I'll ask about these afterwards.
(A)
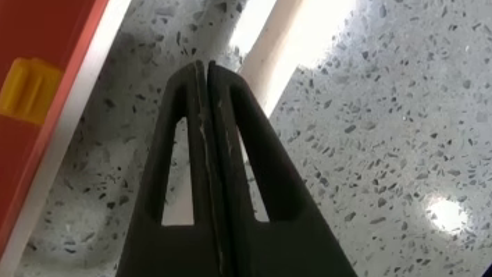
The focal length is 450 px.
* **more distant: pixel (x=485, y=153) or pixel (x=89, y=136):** pixel (x=485, y=153)
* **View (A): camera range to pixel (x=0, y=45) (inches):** 4.9
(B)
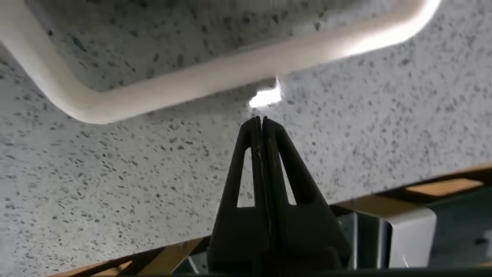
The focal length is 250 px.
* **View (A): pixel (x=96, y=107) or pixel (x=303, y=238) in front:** pixel (x=303, y=238)
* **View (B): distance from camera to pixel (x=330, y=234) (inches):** 2.8
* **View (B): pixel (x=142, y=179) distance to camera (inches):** 6.2
